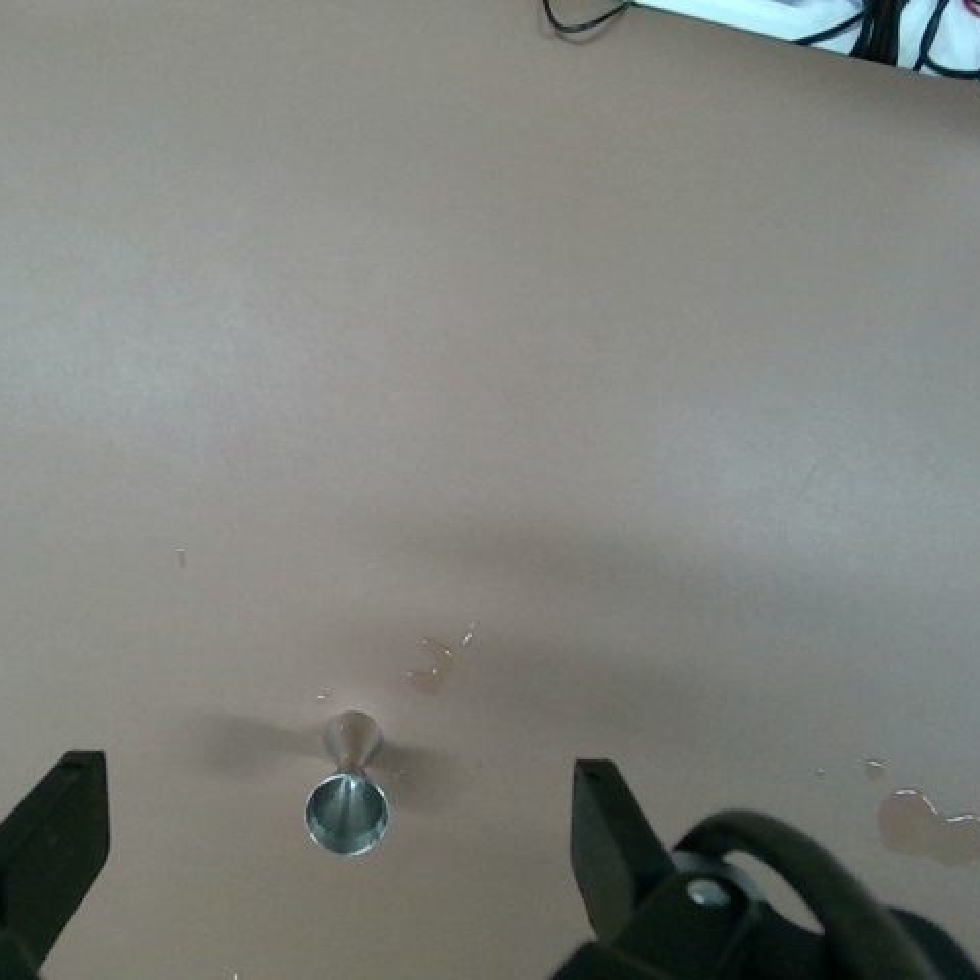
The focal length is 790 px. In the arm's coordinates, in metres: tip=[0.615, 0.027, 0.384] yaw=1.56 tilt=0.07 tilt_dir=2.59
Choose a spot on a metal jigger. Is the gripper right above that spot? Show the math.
Metal jigger: pixel (346, 807)
Where the gripper would land: (357, 570)
Offset right in the picture: about -0.010 m
Offset up in the picture: about -0.129 m
Picture right, in the arm's axes = (cos(yaw), sin(yaw)) = (cos(1.56), sin(1.56)) = (0.011, 1.000)
Picture up, in the arm's axes = (-sin(yaw), cos(yaw)) = (-1.000, 0.011)
Move = offset right * picture right + offset up * picture up = -0.010 * (0.011, 1.000) + (-0.129) * (-1.000, 0.011) = (0.129, -0.011) m
Goal = tip + move = (0.615, 0.027) + (0.129, -0.011) = (0.744, 0.016) m
Length of the move = sqrt(0.129^2 + (-0.011)^2) = 0.129 m
Lined up (within 0.02 m)? 0.129 >= 0.02, so no
